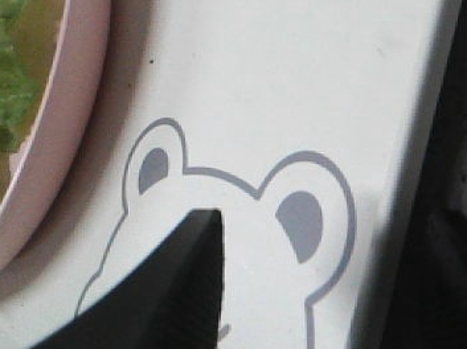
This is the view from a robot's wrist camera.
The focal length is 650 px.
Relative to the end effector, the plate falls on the left.
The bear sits 3.8 cm from the gripper's fingertips.
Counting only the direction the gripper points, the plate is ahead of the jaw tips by 10.7 cm.
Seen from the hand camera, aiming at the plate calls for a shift up.
